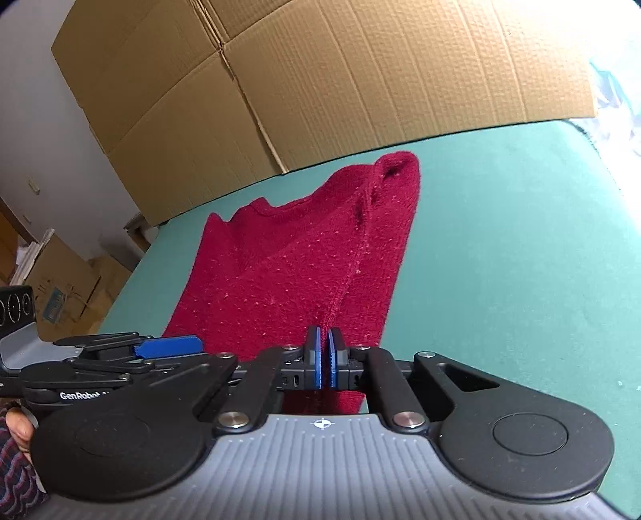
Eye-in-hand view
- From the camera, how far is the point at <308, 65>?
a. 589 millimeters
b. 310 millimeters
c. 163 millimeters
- b.
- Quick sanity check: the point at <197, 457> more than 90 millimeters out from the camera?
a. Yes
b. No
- b.
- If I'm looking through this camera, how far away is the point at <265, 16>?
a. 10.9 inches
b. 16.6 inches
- a.
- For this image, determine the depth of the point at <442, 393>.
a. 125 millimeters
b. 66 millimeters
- b.
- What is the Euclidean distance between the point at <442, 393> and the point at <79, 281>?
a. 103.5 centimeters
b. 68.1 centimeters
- a.
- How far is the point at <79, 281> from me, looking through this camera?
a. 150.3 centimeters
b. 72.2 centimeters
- b.
